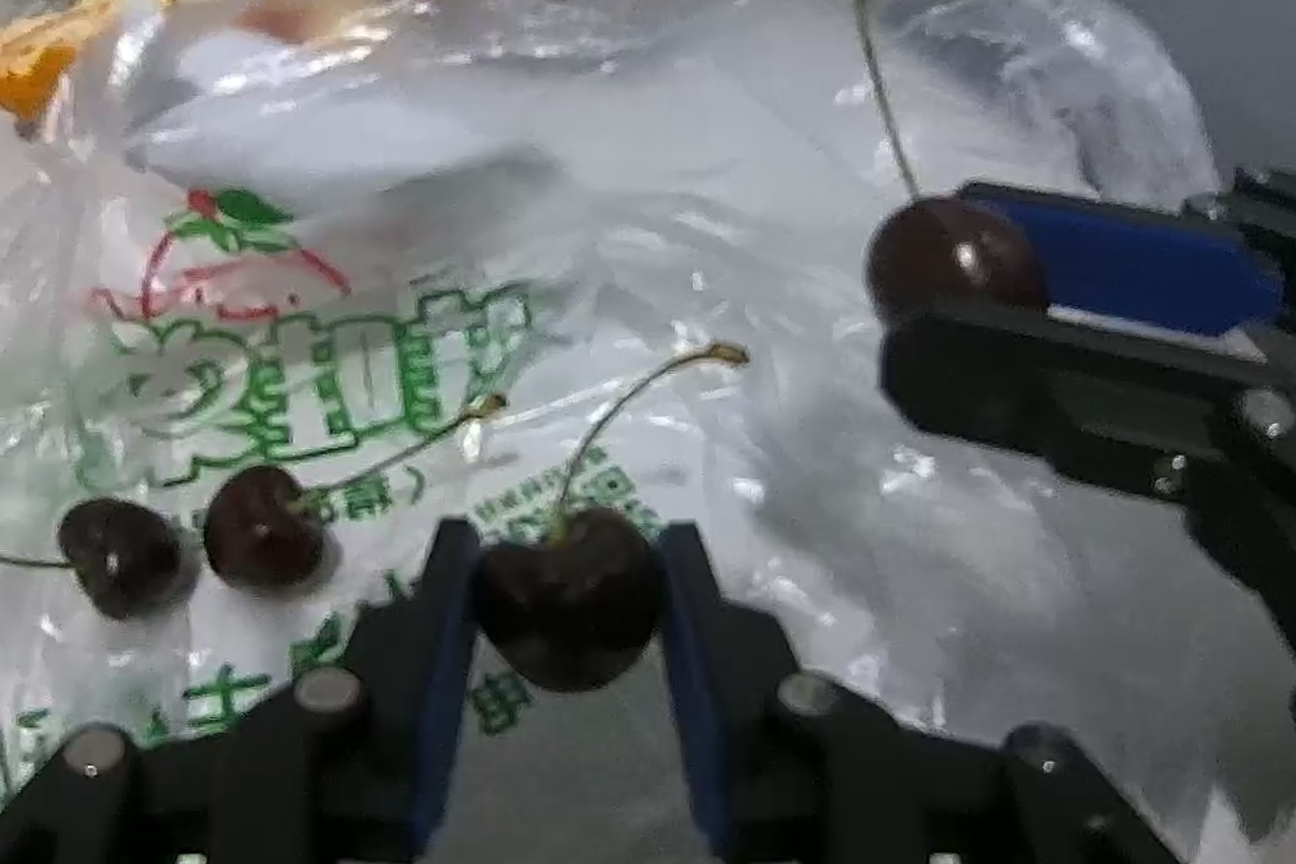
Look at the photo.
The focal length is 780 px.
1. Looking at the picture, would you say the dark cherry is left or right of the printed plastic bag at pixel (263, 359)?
Right
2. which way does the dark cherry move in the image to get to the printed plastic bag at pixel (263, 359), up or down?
Up
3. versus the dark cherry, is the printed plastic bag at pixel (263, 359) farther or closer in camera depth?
Farther
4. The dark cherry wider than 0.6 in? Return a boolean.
True
